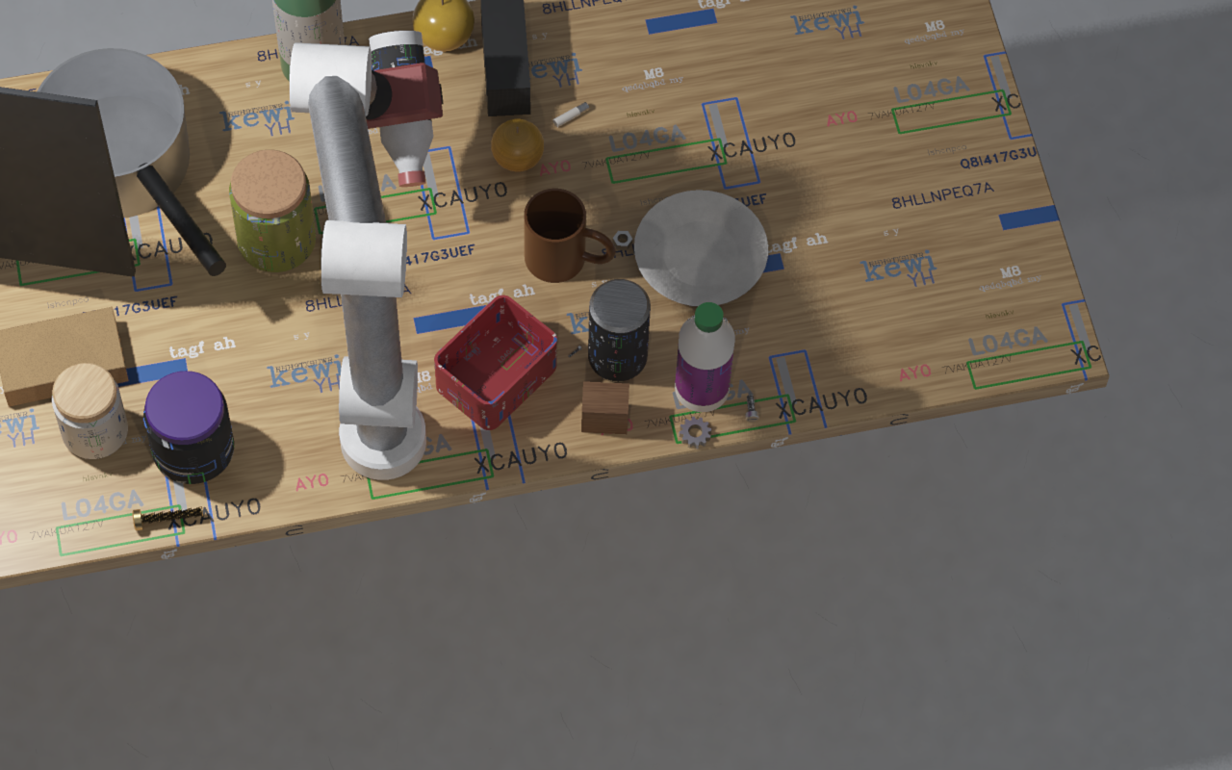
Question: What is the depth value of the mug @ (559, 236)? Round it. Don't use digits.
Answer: three hundred sixty-six centimetres

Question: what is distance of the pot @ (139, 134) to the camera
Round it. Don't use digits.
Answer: three hundred seventy-one centimetres

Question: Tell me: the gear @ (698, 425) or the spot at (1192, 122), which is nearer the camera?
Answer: the gear @ (698, 425)

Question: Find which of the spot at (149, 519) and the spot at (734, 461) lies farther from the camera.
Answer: the spot at (734, 461)

